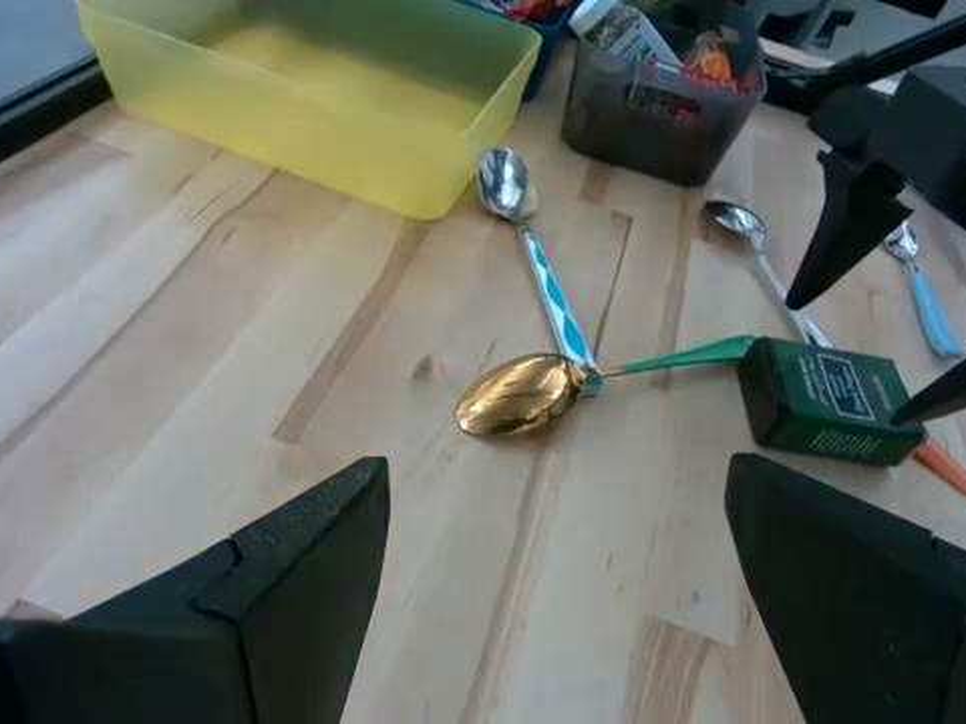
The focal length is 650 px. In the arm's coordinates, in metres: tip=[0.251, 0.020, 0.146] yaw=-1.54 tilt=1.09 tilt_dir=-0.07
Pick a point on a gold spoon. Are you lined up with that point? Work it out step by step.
Gold spoon: at (524, 395)
Going straight down, the gripper lands at: (444, 722)
Gap right in the picture: about 0.028 m
Gap up in the picture: about 0.143 m
Picture right, in the arm's axes = (cos(yaw), sin(yaw)) = (cos(-1.54), sin(-1.54)) = (0.031, -1.000)
Picture up, in the arm's axes = (-sin(yaw), cos(yaw)) = (1.000, 0.031)
Move = gap right * picture right + gap up * picture up = 0.028 * (0.031, -1.000) + 0.143 * (1.000, 0.031) = (0.144, -0.024) m
Goal = tip + move = (0.251, 0.020) + (0.144, -0.024) = (0.395, -0.004) m
Length of the move = sqrt(0.144^2 + (-0.024)^2) = 0.146 m
Lined up (within 0.02 m)? 0.146 >= 0.02, so no
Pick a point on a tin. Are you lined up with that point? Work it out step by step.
Tin: at (828, 399)
Going straight down, the gripper lands at: (444, 722)
Gap right in the picture: about 0.186 m
Gap up in the picture: about 0.152 m
Picture right, in the arm's axes = (cos(yaw), sin(yaw)) = (cos(-1.54), sin(-1.54)) = (0.031, -1.000)
Picture up, in the arm's axes = (-sin(yaw), cos(yaw)) = (1.000, 0.031)
Move = gap right * picture right + gap up * picture up = 0.186 * (0.031, -1.000) + 0.152 * (1.000, 0.031) = (0.158, -0.181) m
Goal = tip + move = (0.251, 0.020) + (0.158, -0.181) = (0.409, -0.161) m
Length of the move = sqrt(0.158^2 + (-0.181)^2) = 0.240 m
Lined up (within 0.02 m)? 0.240 >= 0.02, so no
